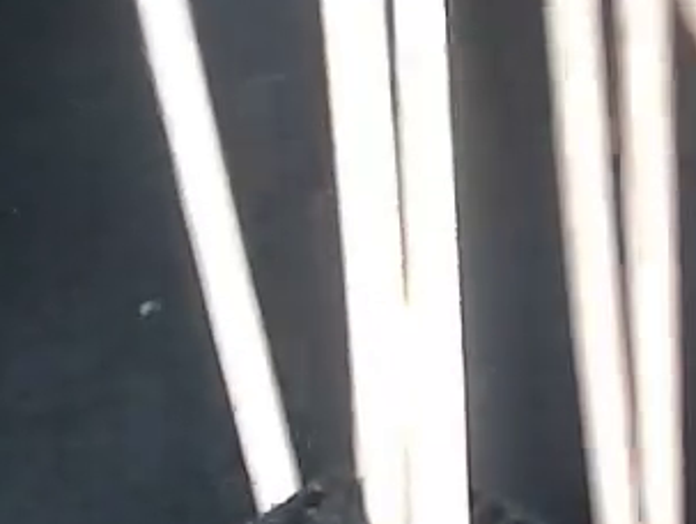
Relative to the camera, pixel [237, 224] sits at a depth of 15.6 cm.
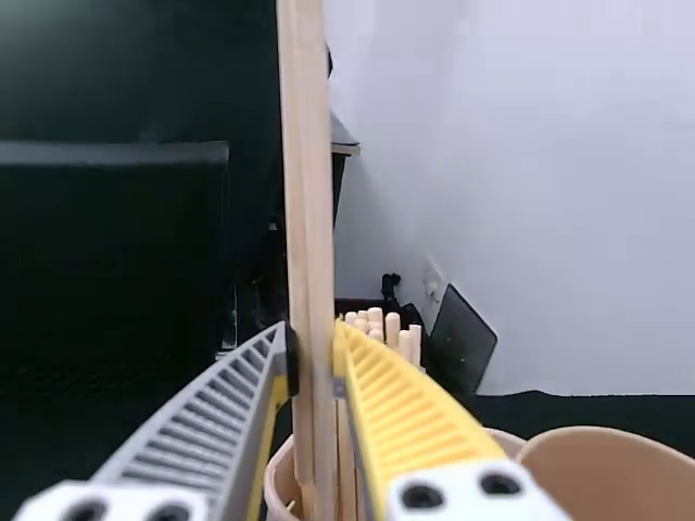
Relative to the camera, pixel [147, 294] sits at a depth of 48.2 cm.
